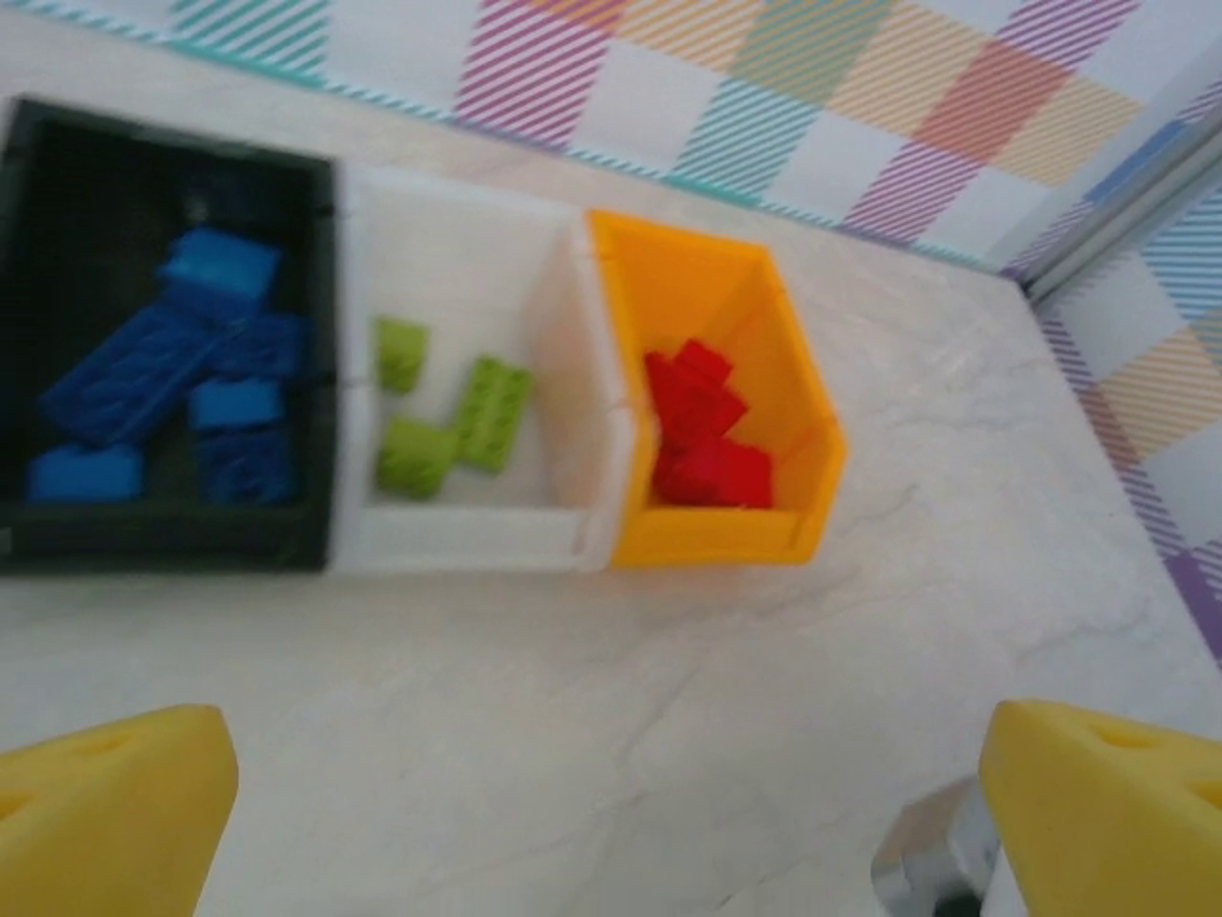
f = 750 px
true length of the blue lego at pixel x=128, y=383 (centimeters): 6.9
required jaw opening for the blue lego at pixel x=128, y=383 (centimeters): 3.9
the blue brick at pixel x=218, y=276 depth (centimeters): 33.3
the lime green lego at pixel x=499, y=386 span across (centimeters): 3.1
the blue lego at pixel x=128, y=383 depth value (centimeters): 30.3
